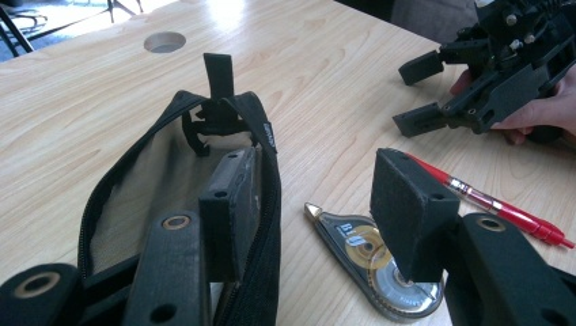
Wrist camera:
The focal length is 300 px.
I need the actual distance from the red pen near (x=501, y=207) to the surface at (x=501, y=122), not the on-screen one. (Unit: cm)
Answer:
I'd say 6.8 centimeters.
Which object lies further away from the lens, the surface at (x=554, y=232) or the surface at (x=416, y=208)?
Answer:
Probably the surface at (x=554, y=232).
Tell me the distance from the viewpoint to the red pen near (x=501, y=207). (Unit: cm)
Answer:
I'd say 22.3 centimeters.
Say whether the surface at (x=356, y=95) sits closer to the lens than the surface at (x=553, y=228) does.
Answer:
No.
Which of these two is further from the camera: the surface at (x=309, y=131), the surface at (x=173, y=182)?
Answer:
The surface at (x=309, y=131) is deeper.
